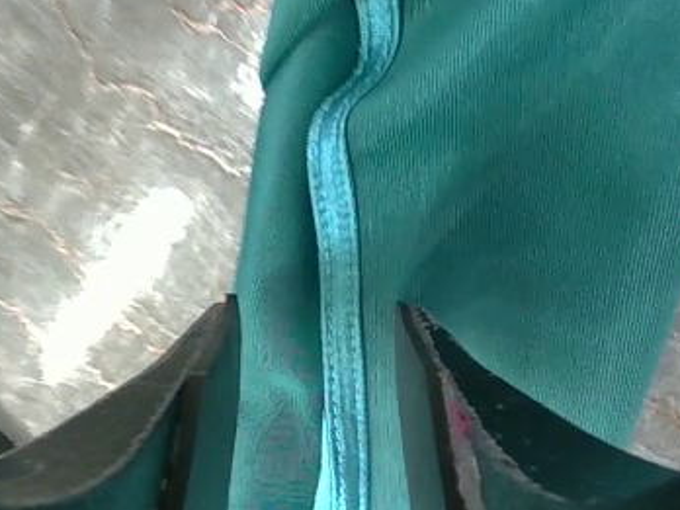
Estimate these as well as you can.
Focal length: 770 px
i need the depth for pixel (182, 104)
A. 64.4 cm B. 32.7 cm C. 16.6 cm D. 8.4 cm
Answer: C
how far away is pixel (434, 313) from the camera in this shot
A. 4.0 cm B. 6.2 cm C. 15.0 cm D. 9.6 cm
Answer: C
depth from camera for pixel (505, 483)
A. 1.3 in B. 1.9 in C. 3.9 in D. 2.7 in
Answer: D
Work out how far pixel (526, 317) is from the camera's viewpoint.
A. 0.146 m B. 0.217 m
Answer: A
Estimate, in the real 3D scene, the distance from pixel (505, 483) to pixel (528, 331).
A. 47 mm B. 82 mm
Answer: B
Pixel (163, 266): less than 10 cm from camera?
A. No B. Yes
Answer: A
